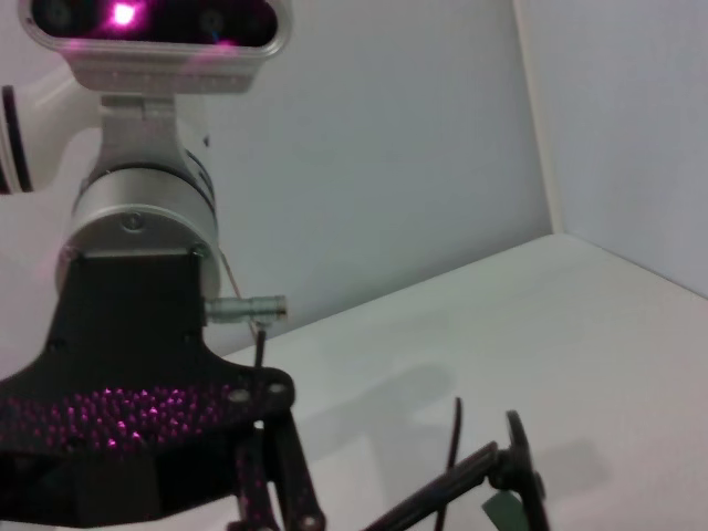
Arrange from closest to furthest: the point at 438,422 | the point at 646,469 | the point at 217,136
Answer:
the point at 646,469 < the point at 438,422 < the point at 217,136

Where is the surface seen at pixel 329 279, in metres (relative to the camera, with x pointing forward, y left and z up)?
(0.739, 0.036, -0.013)

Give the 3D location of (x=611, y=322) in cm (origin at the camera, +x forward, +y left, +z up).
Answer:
(59.4, -22.0, -4.8)

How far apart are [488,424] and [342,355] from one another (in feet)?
0.621

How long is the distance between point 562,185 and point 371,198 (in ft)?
0.689

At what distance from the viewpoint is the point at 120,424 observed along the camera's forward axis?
167mm

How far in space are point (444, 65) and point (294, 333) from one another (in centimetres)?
32.1

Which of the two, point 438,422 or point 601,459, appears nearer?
point 601,459

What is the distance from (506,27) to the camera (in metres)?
0.679

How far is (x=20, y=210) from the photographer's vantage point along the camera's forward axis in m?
0.638

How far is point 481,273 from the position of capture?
0.742 m

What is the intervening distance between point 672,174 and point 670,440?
22.5 centimetres

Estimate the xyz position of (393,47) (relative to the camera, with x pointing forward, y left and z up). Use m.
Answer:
(0.658, -0.031, 0.216)

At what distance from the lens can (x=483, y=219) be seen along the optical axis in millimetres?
759

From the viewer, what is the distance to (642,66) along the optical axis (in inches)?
21.09

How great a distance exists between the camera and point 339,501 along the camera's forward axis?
1.572 ft

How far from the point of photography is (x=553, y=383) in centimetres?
53.7

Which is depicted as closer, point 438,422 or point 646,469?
point 646,469

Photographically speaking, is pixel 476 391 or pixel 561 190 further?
pixel 561 190

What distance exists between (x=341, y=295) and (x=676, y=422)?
380mm

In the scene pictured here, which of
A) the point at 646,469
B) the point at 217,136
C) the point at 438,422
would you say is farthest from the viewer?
the point at 217,136

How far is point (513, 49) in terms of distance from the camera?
690mm

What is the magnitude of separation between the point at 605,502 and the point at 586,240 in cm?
37.5
